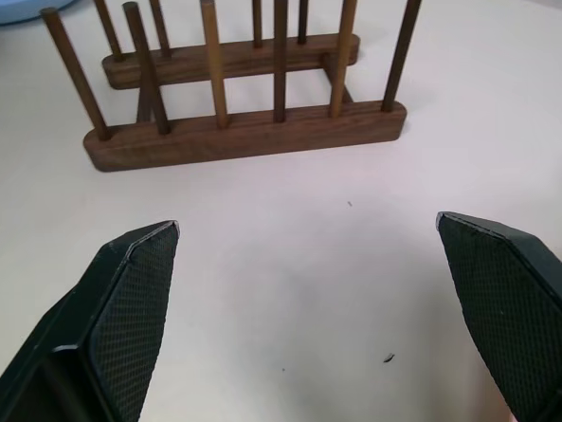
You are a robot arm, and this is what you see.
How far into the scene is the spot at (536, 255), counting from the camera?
About 71 millimeters
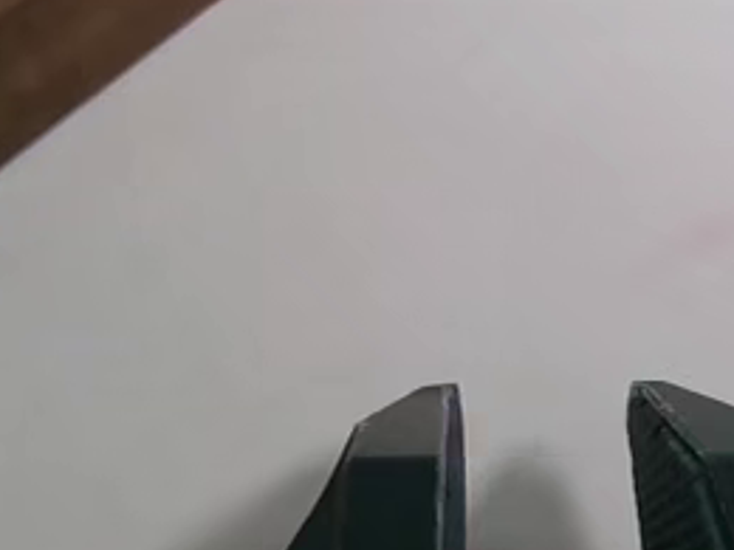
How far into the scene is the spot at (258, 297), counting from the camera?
About 131 millimeters
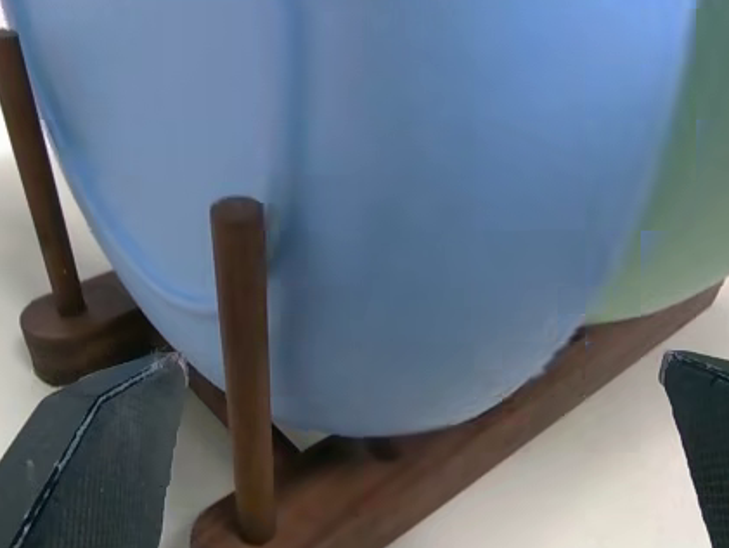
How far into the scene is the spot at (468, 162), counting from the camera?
About 86 millimeters
